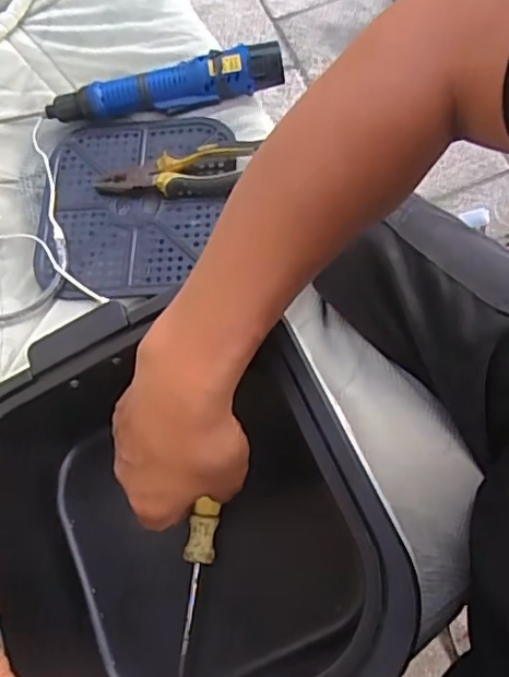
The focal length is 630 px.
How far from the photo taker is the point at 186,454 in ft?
1.222

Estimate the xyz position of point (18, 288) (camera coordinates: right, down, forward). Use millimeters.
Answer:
(-256, -54, 681)

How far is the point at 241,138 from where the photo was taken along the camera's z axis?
707 millimetres

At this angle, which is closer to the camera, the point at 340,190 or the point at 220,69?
the point at 340,190

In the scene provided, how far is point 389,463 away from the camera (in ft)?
1.689

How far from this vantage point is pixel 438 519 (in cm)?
51.6

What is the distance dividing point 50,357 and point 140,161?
0.344 m

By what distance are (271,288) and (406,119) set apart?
111mm

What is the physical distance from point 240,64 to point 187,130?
91 millimetres

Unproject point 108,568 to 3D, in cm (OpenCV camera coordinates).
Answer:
(-12.0, 18.9, 52.3)

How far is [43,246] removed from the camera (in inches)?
26.51

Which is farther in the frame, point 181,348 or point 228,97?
point 228,97

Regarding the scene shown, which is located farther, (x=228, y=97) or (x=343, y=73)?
(x=228, y=97)

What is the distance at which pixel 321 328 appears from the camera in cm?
58.8

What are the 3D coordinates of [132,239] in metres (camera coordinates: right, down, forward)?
(-0.129, -0.105, 0.670)

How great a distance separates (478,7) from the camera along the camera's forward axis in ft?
1.048

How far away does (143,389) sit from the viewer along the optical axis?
369 millimetres

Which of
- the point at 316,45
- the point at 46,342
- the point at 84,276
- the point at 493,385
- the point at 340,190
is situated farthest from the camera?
the point at 316,45

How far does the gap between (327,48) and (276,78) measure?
0.596m

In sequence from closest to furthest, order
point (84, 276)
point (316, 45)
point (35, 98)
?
point (84, 276), point (35, 98), point (316, 45)

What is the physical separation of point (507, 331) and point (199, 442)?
0.920 ft

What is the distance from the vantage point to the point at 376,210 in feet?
1.168

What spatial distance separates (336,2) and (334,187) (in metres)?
1.098
